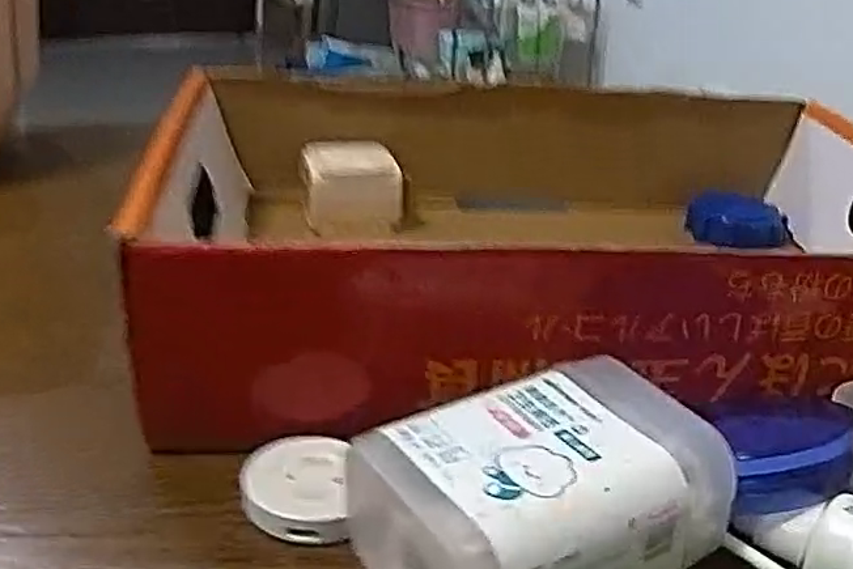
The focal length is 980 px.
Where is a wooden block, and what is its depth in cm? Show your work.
Position in the image: (353, 183)
Edges: (306, 191), (406, 189)
Span in the image = sqrt((406 - 306)^2 + (191 - 189)^2) = 100 px
True span: about 4.7 cm
Distance from the camera = focal length * true span / span in the image = 980 * 4.7 / 100 = 46.1 cm
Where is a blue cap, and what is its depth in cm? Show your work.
Position in the image: (733, 223)
Edges: (685, 216), (789, 226)
Span in the image = sqrt((789 - 685)^2 + (226 - 216)^2) = 104 px
True span: about 5.5 cm
Distance from the camera = focal length * true span / span in the image = 980 * 5.5 / 104 = 51.8 cm
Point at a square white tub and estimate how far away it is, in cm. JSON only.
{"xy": [537, 497], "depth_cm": 22.2}
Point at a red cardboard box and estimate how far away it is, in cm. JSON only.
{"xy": [589, 340], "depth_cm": 29.7}
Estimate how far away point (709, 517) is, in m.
0.25
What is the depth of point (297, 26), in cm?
376.9
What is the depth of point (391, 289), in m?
0.28
